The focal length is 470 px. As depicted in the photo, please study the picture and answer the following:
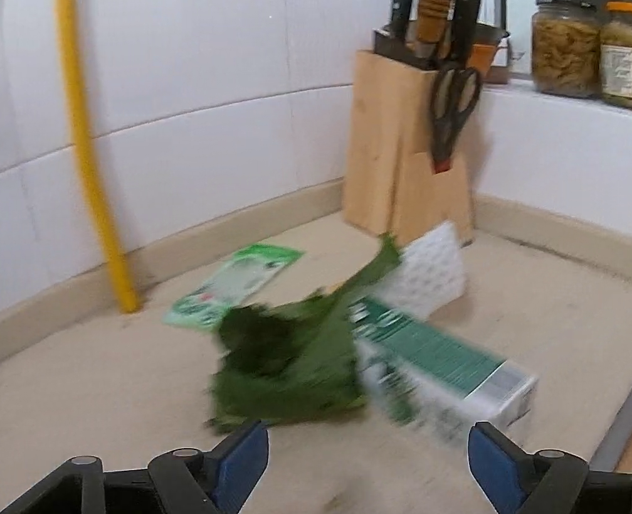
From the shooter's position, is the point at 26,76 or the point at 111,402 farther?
the point at 26,76

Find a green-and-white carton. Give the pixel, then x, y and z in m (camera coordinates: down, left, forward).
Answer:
(445, 378), at (0.063, -0.067, 0.232)

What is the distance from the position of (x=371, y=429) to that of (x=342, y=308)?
79 mm

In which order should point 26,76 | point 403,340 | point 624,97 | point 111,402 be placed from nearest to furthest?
point 403,340
point 111,402
point 26,76
point 624,97

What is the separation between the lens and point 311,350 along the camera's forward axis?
0.29m

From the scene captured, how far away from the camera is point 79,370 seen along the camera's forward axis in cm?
36.2

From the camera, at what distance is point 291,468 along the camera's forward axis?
25.2 centimetres

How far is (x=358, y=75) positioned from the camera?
1.593 ft

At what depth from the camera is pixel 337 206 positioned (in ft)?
2.09

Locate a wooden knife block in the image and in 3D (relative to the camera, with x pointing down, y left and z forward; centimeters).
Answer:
[404,149], at (-10.9, -8.6, 45.6)

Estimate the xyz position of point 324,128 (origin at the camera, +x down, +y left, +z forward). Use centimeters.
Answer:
(-17.1, -0.8, 60.5)

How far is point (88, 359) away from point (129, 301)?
80 millimetres

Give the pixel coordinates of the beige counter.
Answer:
[135, 400]

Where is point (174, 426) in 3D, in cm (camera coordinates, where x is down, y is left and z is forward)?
(11.1, 9.9, 29.4)

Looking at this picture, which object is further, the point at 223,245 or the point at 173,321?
the point at 223,245

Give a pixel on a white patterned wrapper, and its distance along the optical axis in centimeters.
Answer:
(432, 275), 33.6 centimeters

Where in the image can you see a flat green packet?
(232, 294)

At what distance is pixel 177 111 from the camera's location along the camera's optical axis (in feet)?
1.55

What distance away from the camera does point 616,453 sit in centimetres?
21.4

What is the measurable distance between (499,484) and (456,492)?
15.2 centimetres

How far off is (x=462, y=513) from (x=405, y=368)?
0.09 metres

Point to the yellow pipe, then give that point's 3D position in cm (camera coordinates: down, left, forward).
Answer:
(88, 149), at (-10.8, 22.0, 40.5)

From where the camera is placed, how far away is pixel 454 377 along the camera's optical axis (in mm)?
232
